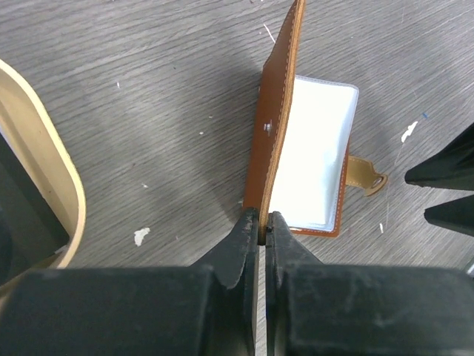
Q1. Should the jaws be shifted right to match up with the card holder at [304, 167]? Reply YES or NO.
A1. YES

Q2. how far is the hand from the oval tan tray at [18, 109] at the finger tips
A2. ~12.2 cm

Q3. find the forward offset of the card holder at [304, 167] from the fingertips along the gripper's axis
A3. ~5.4 cm

